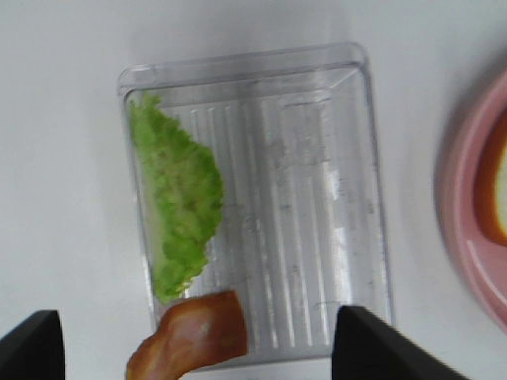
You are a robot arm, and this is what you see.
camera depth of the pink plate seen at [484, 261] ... 30.7 cm
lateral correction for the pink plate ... right
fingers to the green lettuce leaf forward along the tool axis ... 18.3 cm
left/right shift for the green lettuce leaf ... left 0.7 cm
